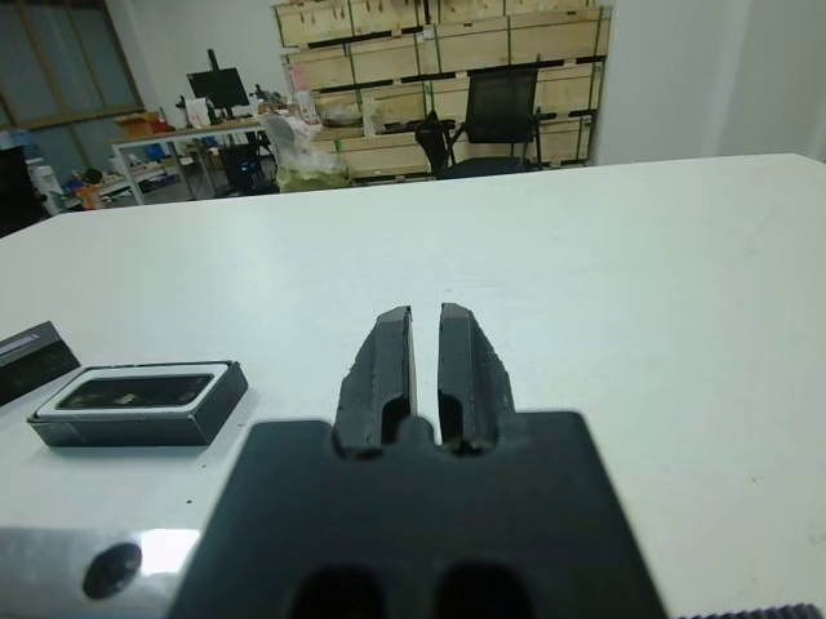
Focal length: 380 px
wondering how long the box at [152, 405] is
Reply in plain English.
At its longest, the box at [152, 405] measures roughly 107 millimeters.

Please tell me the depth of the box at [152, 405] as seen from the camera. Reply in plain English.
By my estimate, the box at [152, 405] is 206 millimeters from the camera.

